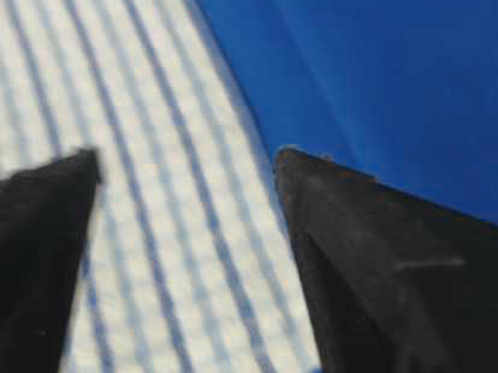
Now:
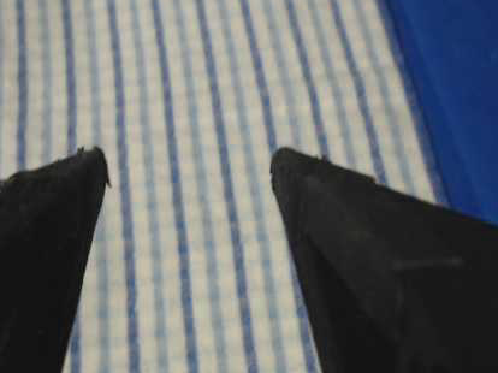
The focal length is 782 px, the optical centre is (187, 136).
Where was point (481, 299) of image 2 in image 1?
on the gripper
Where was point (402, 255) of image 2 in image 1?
on the gripper
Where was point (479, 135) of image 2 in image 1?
[324, 35]
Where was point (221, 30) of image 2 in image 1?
out of view
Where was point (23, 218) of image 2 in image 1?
on the gripper
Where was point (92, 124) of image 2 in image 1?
out of view
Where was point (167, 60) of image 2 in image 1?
out of view
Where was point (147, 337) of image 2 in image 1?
out of view
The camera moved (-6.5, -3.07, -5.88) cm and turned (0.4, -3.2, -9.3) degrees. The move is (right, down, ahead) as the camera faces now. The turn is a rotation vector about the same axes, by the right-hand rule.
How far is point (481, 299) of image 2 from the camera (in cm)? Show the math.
In image 1: it moves with the camera, so can't triangulate
Depth ≈ 8.1 cm
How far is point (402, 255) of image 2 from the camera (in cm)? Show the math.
In image 1: it moves with the camera, so can't triangulate
Depth ≈ 9.2 cm
